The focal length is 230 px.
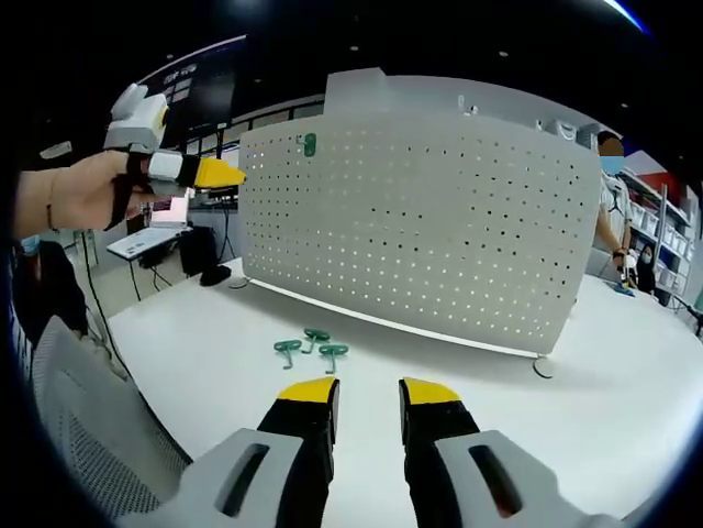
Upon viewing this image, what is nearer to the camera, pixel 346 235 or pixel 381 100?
pixel 346 235

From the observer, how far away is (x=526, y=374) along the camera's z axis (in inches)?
11.41

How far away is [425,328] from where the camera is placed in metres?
0.397

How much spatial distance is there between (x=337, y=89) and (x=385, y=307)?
326.8cm

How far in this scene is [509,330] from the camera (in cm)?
33.6

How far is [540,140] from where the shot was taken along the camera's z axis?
0.743 feet

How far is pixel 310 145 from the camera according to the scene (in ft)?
1.214

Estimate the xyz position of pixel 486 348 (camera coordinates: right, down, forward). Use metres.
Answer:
(0.217, 0.141, 0.361)

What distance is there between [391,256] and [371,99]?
2.954m

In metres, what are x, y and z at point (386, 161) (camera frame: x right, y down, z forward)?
(0.032, -0.168, 0.332)

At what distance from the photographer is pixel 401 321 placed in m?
0.411

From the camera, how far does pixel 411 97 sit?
2.260 m

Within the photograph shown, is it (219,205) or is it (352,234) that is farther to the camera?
(219,205)

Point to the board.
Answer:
(428, 231)

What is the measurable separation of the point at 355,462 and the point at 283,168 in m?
0.481

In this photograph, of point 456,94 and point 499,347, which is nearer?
point 499,347

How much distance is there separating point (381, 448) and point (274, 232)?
437 millimetres

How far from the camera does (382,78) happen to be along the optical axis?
2.248 m
